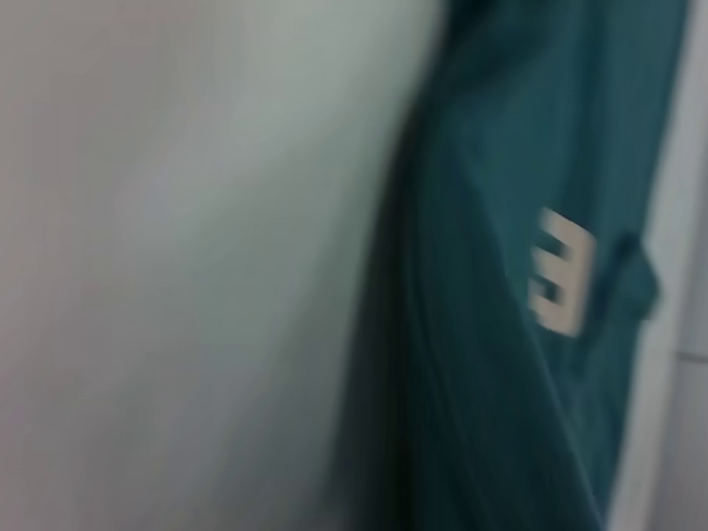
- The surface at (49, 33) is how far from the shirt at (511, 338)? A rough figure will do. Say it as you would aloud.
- thirteen centimetres
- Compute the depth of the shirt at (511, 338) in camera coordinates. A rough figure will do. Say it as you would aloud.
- twenty-one centimetres
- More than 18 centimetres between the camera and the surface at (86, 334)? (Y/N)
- N
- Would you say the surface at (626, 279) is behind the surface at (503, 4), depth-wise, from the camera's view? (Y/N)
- Y
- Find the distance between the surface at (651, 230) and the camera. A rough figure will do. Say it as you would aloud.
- sixty-six centimetres
